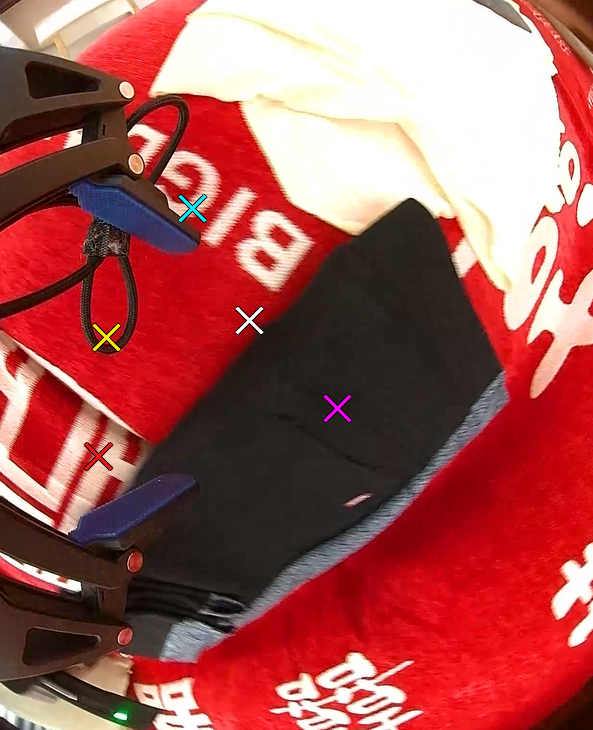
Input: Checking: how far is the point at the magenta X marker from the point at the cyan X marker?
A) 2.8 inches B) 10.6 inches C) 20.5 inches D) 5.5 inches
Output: D) 5.5 inches
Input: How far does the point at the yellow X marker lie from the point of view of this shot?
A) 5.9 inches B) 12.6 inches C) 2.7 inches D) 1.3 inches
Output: A) 5.9 inches
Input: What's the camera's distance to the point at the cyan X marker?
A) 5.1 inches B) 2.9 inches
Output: A) 5.1 inches
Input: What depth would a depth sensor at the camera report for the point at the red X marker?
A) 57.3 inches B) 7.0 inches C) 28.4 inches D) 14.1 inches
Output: B) 7.0 inches
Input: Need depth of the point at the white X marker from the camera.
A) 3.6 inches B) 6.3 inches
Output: B) 6.3 inches
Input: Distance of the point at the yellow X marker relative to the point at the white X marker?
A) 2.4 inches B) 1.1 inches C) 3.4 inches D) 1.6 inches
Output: C) 3.4 inches
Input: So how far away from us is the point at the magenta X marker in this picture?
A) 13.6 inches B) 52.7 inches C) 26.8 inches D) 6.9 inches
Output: D) 6.9 inches
